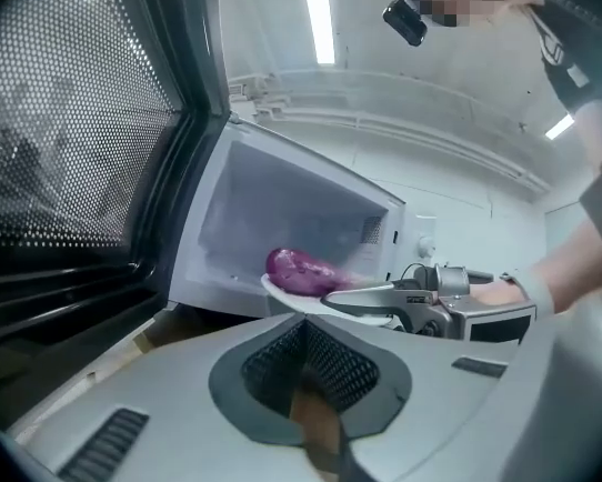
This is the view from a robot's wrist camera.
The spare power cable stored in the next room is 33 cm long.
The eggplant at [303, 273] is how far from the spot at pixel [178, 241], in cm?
13.4 centimetres
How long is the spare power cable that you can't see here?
33 cm
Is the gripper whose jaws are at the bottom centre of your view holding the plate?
No, the plate is beyond those jaws and not held between them.
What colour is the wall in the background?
White
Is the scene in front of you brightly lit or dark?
Brightly lit
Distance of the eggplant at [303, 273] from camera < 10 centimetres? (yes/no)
No
